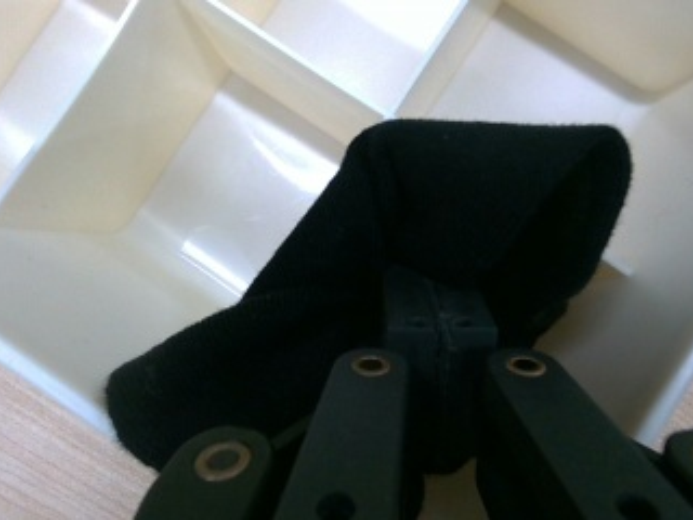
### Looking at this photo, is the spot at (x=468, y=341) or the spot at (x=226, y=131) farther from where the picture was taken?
the spot at (x=226, y=131)

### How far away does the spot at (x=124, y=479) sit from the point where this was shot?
15 centimeters

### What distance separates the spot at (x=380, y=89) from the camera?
14 centimeters

